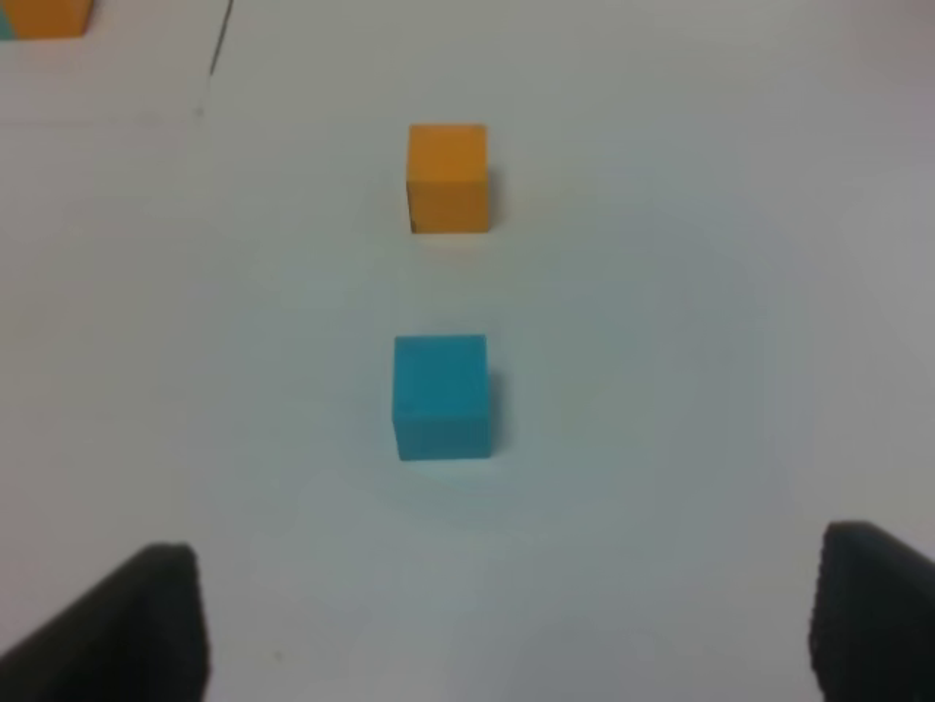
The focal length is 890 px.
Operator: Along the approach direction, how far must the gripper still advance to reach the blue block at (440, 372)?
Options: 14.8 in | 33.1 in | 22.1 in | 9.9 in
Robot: 9.9 in
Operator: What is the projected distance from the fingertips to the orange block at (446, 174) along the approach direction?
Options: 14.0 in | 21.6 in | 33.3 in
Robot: 14.0 in
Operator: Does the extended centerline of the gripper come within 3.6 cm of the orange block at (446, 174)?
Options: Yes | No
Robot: Yes
